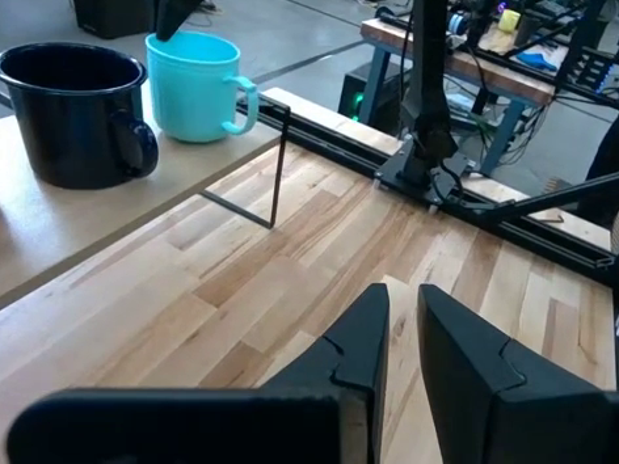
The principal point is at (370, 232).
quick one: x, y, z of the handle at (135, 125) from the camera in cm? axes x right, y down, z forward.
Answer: (-18.6, -8.5, 33.5)
